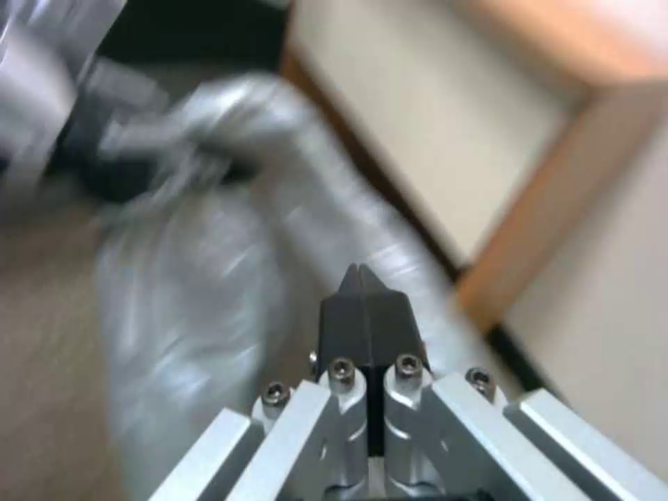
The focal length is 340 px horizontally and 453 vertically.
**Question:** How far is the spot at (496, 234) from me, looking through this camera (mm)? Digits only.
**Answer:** 311

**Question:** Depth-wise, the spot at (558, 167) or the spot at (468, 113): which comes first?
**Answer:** spot at (558, 167)

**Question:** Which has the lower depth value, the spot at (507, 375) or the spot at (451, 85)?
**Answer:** spot at (451, 85)

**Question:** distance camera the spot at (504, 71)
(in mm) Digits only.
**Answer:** 275

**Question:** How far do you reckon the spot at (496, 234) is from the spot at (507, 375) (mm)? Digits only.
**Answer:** 430

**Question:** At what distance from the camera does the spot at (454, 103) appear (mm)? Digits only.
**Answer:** 318

